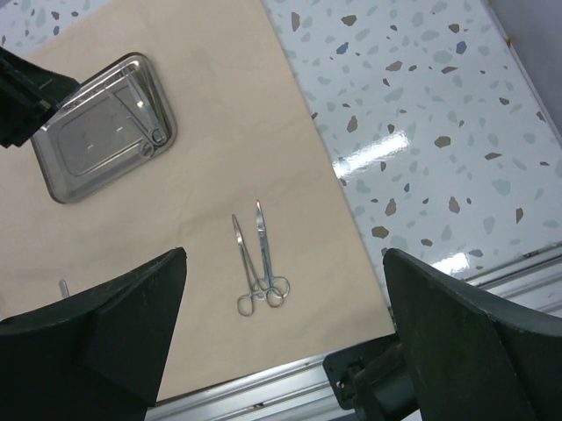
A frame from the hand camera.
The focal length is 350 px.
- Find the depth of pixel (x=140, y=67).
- The depth is 520 millimeters.
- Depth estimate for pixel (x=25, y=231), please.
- 574 millimeters from the camera.
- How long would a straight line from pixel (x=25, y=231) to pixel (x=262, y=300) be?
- It comes to 430 millimeters.
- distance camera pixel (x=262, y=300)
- 473 millimeters or so.
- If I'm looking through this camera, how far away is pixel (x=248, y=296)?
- That's 477 millimeters.
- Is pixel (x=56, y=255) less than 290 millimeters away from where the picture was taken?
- No.
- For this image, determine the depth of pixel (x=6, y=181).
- It's 584 millimeters away.
